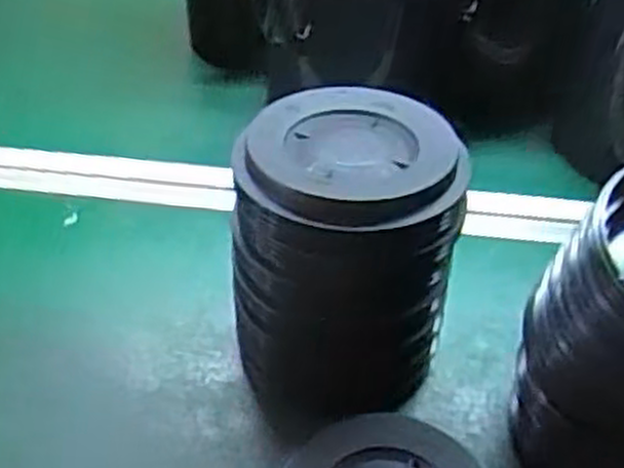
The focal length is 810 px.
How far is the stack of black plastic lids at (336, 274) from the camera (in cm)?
46.7
